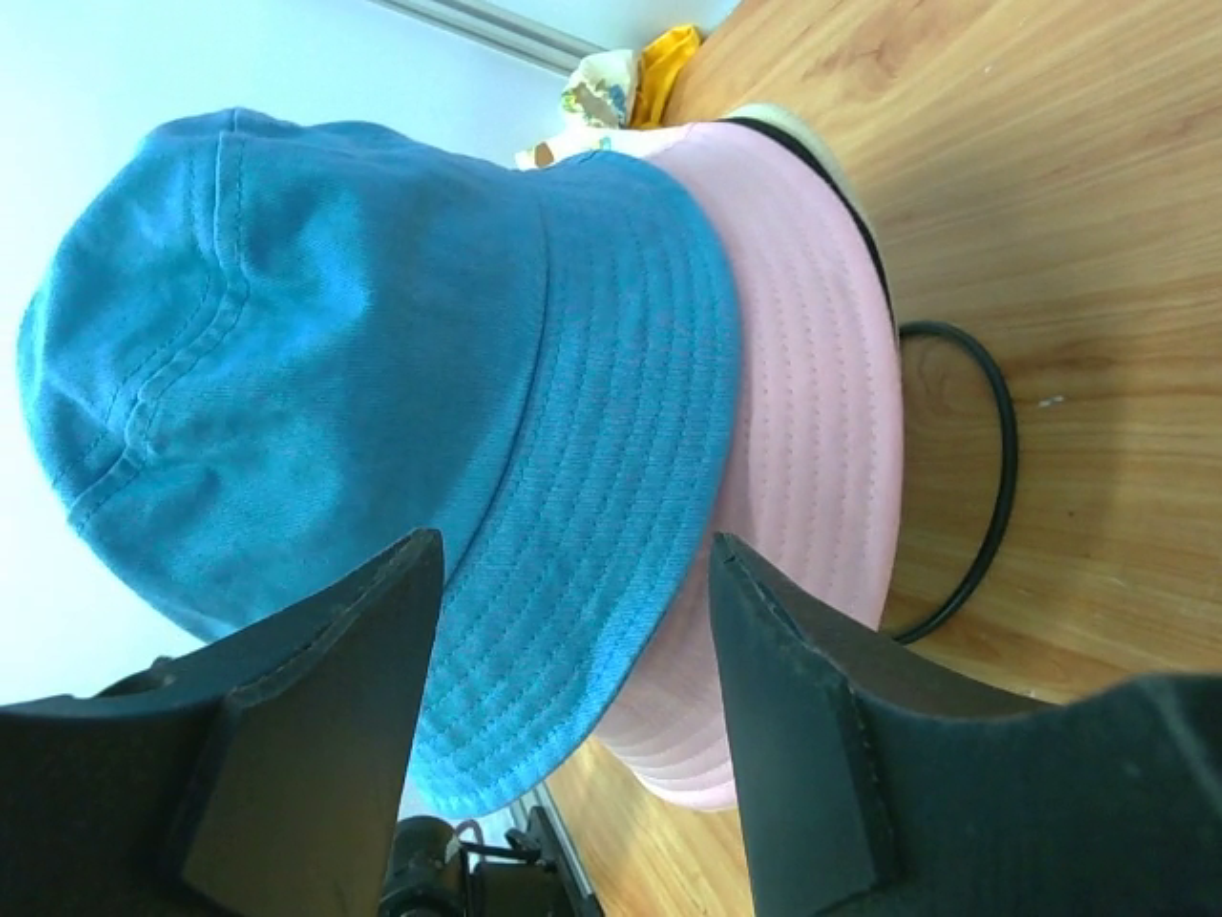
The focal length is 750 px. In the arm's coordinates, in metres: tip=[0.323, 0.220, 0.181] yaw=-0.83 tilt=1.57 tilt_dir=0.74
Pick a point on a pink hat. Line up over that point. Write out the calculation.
Pink hat: at (808, 495)
Spot straight below the gripper: (1167, 681)
Gap right in the image: about 0.004 m
Gap up in the image: about 0.029 m
Image right, in the arm's axes = (cos(yaw), sin(yaw)) = (cos(-0.83), sin(-0.83)) = (0.675, -0.738)
Image up, in the arm's axes = (-sin(yaw), cos(yaw)) = (0.738, 0.675)
Move = gap right * image right + gap up * image up = 0.004 * (0.675, -0.738) + 0.029 * (0.738, 0.675) = (0.024, 0.017) m
Goal = tip + move = (0.323, 0.220) + (0.024, 0.017) = (0.347, 0.237) m
Distance to move = sqrt(0.024^2 + 0.017^2) = 0.029 m
Already lined up (within 0.02 m)? 0.029 >= 0.02, so no
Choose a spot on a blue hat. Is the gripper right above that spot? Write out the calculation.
Blue hat: at (308, 344)
Spot straight below the gripper: (1167, 681)
Gap right in the image: about -0.012 m
Gap up in the image: about 0.048 m
Image right, in the arm's axes = (cos(yaw), sin(yaw)) = (cos(-0.83), sin(-0.83)) = (0.675, -0.738)
Image up, in the arm's axes = (-sin(yaw), cos(yaw)) = (0.738, 0.675)
Move = gap right * image right + gap up * image up = -0.012 * (0.675, -0.738) + 0.048 * (0.738, 0.675) = (0.027, 0.041) m
Goal = tip + move = (0.323, 0.220) + (0.027, 0.041) = (0.350, 0.261) m
Distance to move = sqrt(0.027^2 + 0.041^2) = 0.049 m
Lined up (within 0.02 m)? 0.049 >= 0.02, so no
